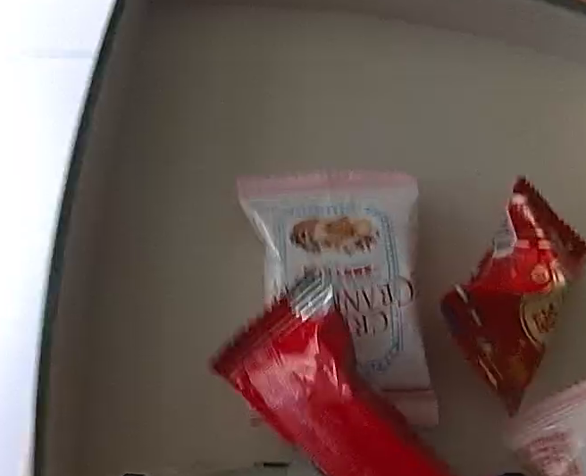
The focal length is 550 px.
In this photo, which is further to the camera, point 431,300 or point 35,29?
point 35,29

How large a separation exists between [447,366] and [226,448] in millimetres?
82

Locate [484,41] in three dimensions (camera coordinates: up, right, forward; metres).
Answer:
(0.093, 0.085, 0.232)

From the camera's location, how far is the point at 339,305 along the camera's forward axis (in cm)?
16.2

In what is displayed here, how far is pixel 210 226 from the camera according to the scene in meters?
0.199

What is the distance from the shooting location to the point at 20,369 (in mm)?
923

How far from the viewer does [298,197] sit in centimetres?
18.5

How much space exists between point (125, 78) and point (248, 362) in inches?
4.85

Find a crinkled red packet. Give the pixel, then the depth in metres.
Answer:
(514, 296), 0.168 metres

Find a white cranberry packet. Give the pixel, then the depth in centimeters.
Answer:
[345,260], 17.2 centimeters

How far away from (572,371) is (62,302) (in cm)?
18.2

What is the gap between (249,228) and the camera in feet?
0.655

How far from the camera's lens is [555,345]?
188 mm

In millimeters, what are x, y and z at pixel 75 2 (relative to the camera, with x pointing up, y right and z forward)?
(567, -501, 1132)

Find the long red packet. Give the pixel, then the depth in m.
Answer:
[345,438], 0.138 m

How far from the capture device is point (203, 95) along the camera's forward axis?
0.216 m

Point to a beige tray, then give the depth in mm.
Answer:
(380, 45), 228 mm

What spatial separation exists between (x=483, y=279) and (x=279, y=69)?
11.7 cm

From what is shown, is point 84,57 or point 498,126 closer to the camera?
point 498,126

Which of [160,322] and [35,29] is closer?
[160,322]

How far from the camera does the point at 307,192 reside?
0.186 meters
